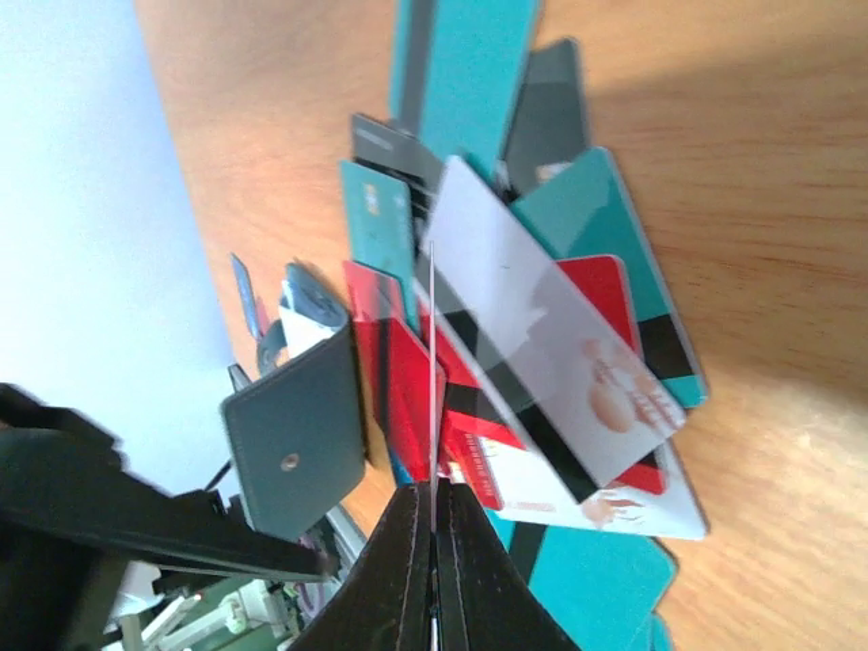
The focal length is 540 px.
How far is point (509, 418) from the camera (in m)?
0.155
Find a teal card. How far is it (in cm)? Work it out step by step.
Pixel: (579, 213)
Opposite edges: (556, 175), (706, 383)
Size in pixels = √((706 - 556)² + (383 - 175)²) = 256 px
True size ≈ 5.1 cm
Distance = focal length · true size / size in pixels = 540 · 5.1 / 256 = 10.8 cm
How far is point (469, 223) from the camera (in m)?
0.142
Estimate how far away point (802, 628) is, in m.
0.098
